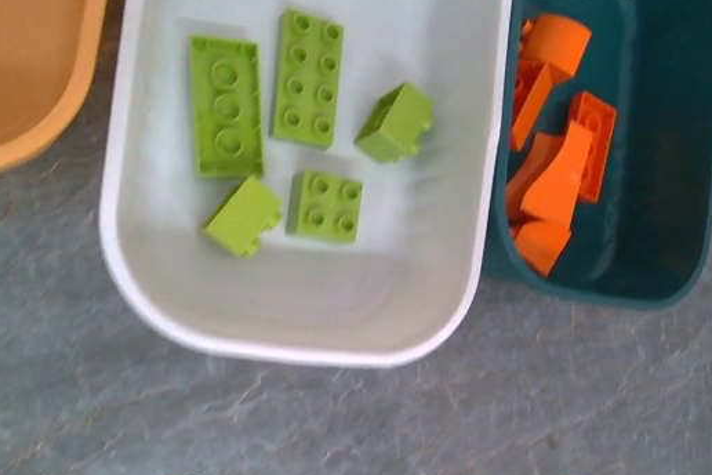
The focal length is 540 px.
The vertical direction in the picture that takes the orange tub seen at (20, 33) to the lime green brick seen at (250, 213) is down.
the way the orange tub seen at (20, 33) has to move sideways to be horizontally centred in the shot: right.
Vertical direction in the photo, the orange tub seen at (20, 33) to the white tub seen at (381, 300): down.
From the camera's view, relative to the orange tub seen at (20, 33), the lime green brick seen at (250, 213) is on the right.
If the robot picked up the orange tub seen at (20, 33), it would carry it to the white tub seen at (381, 300) by moving it to the right in the frame.
